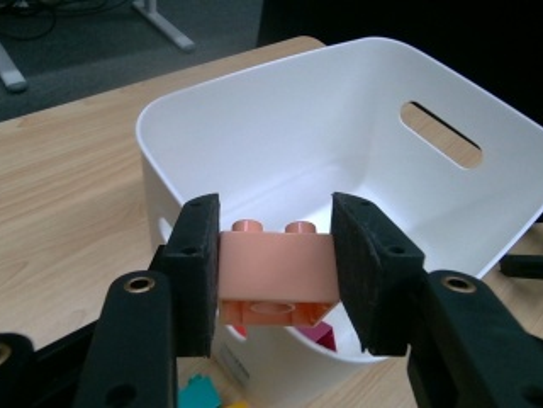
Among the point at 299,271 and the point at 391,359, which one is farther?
the point at 391,359

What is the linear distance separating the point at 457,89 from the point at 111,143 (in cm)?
32.7

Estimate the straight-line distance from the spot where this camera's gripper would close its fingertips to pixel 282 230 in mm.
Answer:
237

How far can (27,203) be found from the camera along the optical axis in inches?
12.23

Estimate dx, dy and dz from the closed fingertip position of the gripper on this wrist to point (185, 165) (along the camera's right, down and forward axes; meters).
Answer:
(-0.062, -0.035, 0.147)

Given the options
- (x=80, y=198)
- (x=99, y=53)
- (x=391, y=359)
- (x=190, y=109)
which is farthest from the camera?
(x=99, y=53)

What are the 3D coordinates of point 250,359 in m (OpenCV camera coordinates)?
(-0.012, 0.083, 0.195)

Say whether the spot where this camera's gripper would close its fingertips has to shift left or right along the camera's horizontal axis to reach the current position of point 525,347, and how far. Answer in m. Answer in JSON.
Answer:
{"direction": "right", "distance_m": 0.037}

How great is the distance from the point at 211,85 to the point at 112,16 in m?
1.906

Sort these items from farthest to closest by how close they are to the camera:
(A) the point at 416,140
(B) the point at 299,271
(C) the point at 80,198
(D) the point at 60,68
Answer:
1. (D) the point at 60,68
2. (A) the point at 416,140
3. (C) the point at 80,198
4. (B) the point at 299,271

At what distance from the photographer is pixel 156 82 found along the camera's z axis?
0.457 metres

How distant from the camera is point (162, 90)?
44.9 centimetres

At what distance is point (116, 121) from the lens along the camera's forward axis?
398 mm

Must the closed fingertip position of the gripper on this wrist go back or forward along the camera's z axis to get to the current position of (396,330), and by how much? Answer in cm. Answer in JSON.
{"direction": "back", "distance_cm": 3.6}

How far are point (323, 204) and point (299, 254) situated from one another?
11.05 inches

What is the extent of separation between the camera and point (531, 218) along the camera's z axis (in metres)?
0.214

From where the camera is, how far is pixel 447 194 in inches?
13.74

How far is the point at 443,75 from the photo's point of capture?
12.27 inches

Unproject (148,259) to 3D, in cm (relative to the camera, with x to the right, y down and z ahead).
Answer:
(-10.5, 4.7, 30.5)

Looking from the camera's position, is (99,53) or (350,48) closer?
(350,48)

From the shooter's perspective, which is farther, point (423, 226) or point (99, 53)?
point (99, 53)

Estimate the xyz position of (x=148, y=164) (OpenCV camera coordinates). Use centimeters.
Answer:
(-6.2, -2.0, 18.2)

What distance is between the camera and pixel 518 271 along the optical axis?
0.367 metres

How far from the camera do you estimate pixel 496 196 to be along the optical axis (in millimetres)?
315

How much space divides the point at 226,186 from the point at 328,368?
19.7cm

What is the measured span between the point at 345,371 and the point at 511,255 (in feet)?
0.965

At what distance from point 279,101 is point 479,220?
0.642ft
